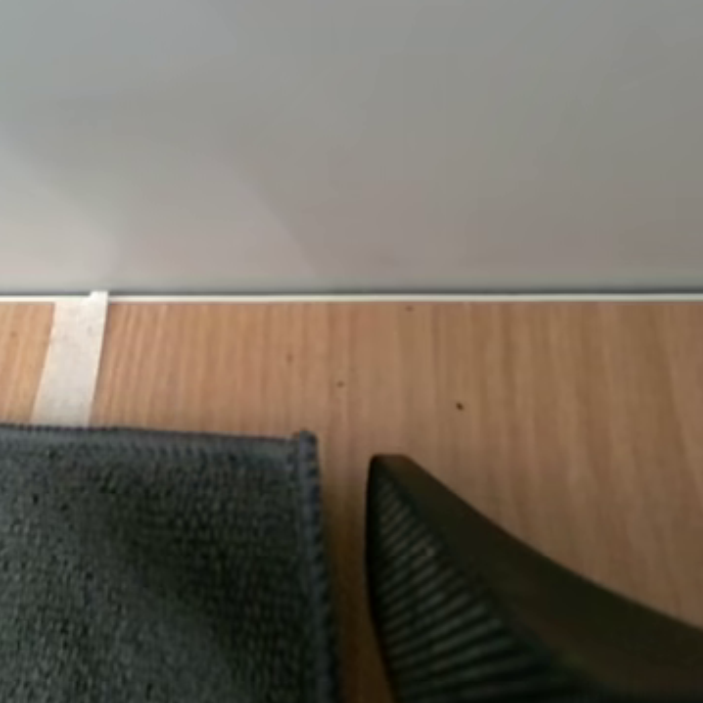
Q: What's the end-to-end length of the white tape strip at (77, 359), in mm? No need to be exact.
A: 25
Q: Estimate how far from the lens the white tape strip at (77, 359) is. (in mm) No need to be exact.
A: 144
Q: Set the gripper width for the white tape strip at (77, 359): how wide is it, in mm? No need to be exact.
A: 10
